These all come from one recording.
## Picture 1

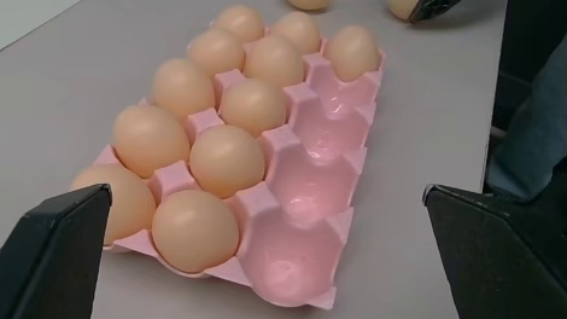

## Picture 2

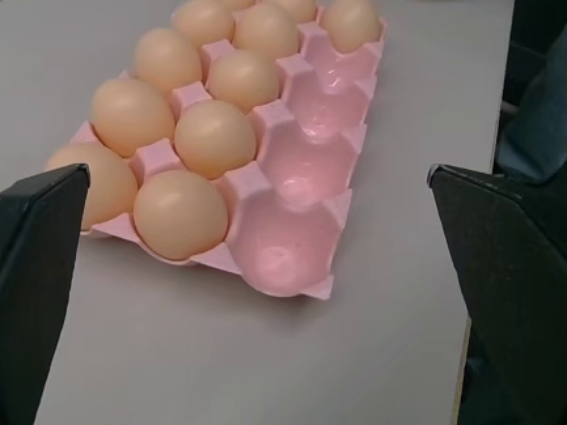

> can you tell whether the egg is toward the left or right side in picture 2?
Left
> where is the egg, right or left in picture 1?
Left
